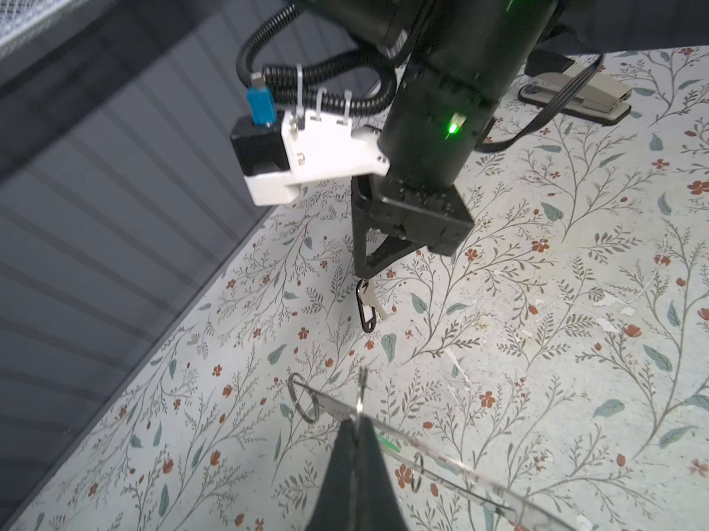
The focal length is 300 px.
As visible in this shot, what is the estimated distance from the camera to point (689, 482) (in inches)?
8.46

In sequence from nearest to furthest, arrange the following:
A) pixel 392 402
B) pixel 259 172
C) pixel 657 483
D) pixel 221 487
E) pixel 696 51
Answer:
pixel 259 172, pixel 657 483, pixel 392 402, pixel 221 487, pixel 696 51

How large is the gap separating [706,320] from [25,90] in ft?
2.406

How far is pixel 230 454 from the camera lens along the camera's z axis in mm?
358

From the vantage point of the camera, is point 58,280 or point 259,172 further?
point 58,280

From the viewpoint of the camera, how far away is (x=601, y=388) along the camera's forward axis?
0.858 ft

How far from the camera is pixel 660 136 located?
365 millimetres

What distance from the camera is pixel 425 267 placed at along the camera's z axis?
395 millimetres

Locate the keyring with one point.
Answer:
[315,409]

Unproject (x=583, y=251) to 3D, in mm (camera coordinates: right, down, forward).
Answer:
(252, -14, 328)

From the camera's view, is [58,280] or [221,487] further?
[58,280]

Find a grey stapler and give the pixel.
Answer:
(595, 88)

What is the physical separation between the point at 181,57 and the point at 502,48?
0.492m

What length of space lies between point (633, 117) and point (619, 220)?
0.550 feet

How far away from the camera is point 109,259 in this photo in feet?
1.504

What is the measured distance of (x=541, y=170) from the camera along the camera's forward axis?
1.333ft

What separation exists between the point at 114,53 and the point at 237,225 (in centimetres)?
29.1

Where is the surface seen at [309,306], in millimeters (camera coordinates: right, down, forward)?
(-64, 56, 432)

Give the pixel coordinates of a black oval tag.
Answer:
[366, 312]

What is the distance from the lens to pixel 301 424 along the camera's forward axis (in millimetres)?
346
